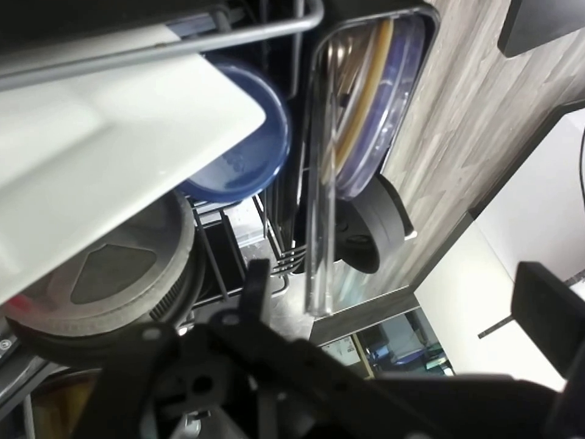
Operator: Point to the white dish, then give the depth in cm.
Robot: (x=75, y=153), 14.6 cm
